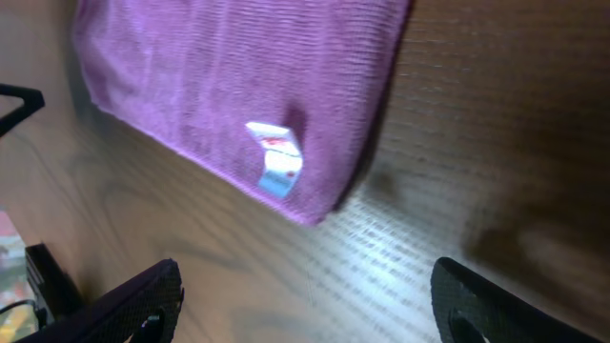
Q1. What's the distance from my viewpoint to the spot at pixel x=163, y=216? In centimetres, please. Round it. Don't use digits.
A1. twenty-three centimetres

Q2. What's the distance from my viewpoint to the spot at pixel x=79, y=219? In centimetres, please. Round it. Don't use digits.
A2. thirty-five centimetres

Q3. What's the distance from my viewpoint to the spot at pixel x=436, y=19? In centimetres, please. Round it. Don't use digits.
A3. ten centimetres

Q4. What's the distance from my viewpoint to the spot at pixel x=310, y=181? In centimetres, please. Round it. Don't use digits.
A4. thirteen centimetres

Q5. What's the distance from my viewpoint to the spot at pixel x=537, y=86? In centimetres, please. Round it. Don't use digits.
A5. nine centimetres

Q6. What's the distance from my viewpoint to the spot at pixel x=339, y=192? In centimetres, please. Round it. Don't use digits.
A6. twelve centimetres

